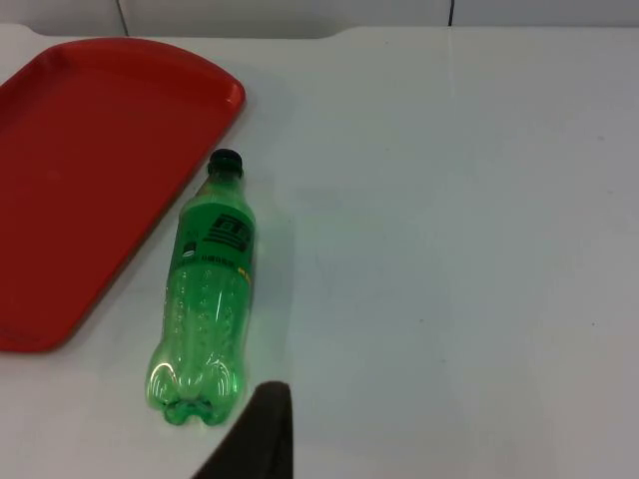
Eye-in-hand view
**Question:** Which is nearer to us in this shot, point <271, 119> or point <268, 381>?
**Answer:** Closer: point <268, 381>

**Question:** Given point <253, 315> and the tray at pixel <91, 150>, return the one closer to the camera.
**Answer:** Should be point <253, 315>.

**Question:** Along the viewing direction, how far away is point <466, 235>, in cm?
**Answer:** Approximately 51.6 cm.

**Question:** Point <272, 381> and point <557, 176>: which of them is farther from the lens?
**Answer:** I think point <557, 176>.

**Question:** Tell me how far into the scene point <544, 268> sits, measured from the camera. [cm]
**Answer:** That's 49.0 cm.

